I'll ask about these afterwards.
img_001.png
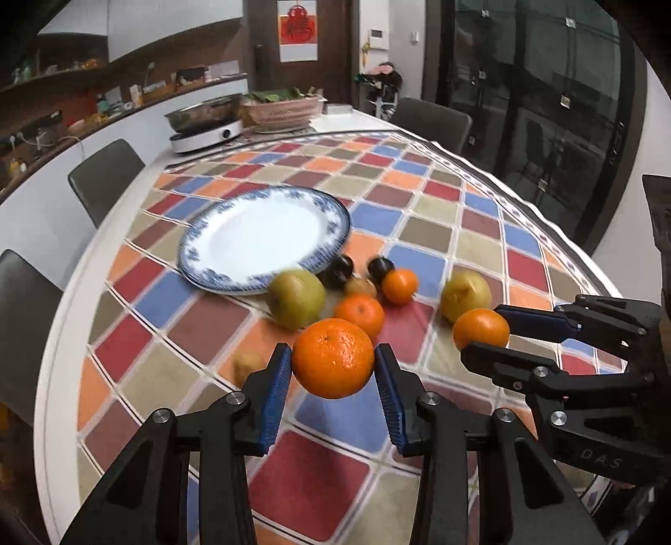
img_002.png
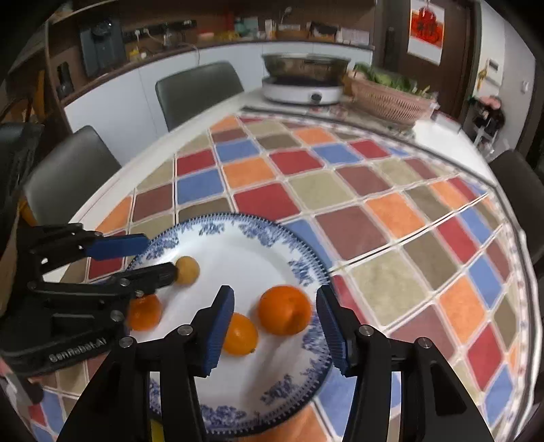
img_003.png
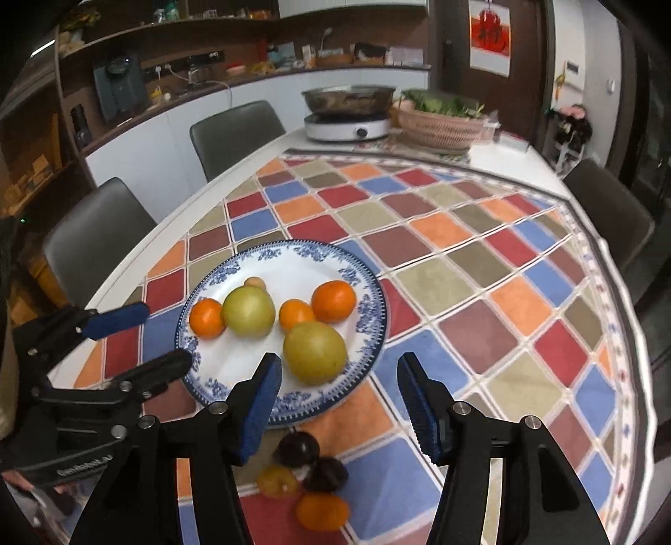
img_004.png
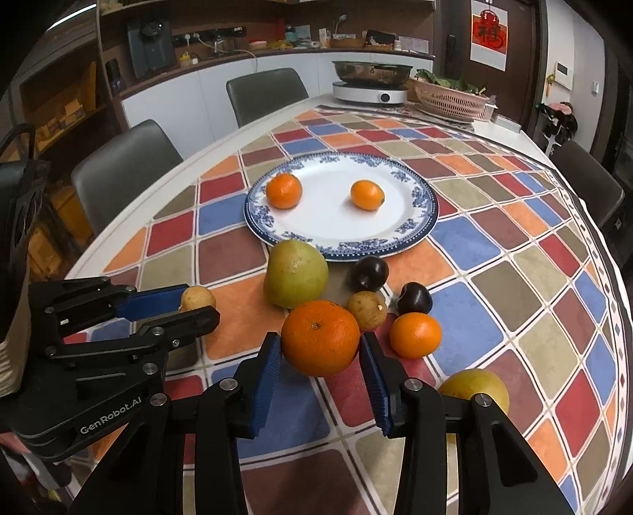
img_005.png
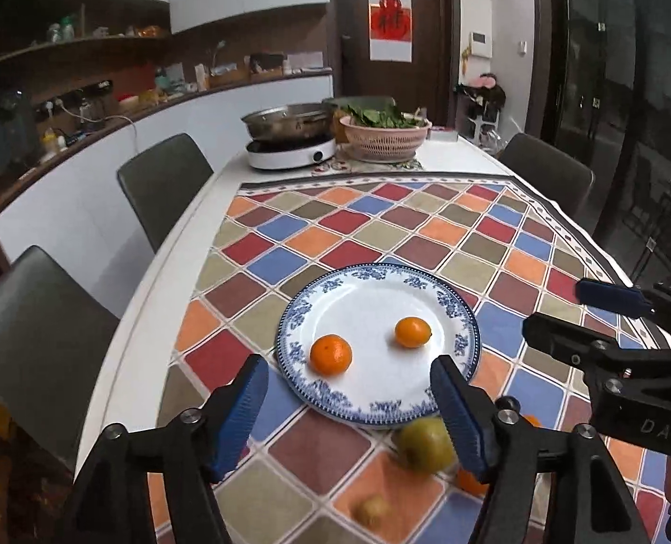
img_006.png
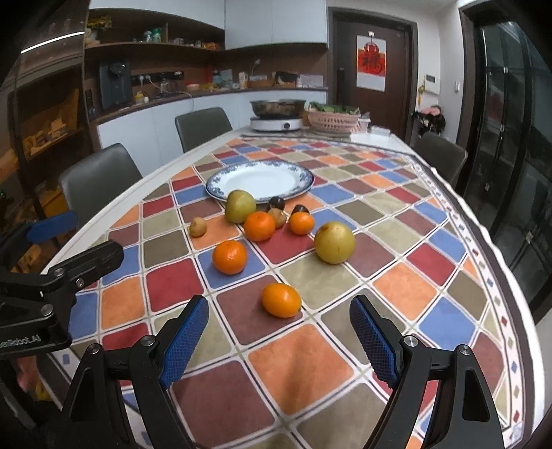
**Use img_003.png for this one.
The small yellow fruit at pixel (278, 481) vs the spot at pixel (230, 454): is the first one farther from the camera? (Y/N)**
Y.

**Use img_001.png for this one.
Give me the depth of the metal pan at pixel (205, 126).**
Approx. 23.3 inches.

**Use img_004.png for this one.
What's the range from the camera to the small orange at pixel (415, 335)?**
Approx. 5.5 inches.

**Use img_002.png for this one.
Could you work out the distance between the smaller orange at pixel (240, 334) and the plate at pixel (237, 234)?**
Approx. 4.2 inches.

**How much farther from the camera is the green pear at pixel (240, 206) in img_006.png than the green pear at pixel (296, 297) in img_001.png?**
3.9 inches.

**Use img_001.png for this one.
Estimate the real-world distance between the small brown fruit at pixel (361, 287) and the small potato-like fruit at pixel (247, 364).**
Approx. 4.4 inches.

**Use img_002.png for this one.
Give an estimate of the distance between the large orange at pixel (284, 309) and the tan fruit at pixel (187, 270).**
Approx. 3.6 inches.

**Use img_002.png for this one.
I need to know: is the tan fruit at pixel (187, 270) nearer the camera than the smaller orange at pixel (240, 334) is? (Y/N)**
N.

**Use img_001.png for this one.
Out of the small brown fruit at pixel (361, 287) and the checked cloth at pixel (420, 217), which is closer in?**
The small brown fruit.

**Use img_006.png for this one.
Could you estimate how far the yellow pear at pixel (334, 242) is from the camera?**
Approx. 8.8 inches.

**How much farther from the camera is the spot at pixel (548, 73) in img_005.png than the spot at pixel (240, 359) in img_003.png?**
35.1 inches.

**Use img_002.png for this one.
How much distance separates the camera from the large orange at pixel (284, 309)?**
Approx. 5.6 inches.

